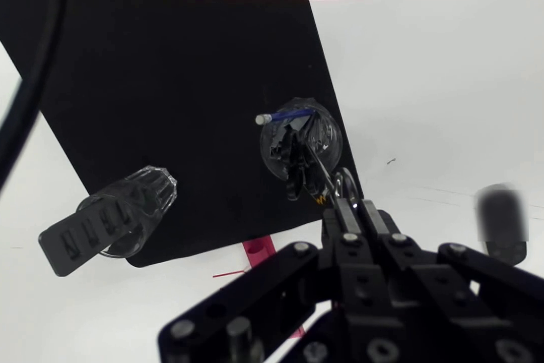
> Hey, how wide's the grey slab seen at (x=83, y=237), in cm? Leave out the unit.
5.0
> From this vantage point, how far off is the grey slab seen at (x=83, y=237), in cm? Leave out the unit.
36.0
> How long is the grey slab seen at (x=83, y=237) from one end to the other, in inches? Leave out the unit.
3.3
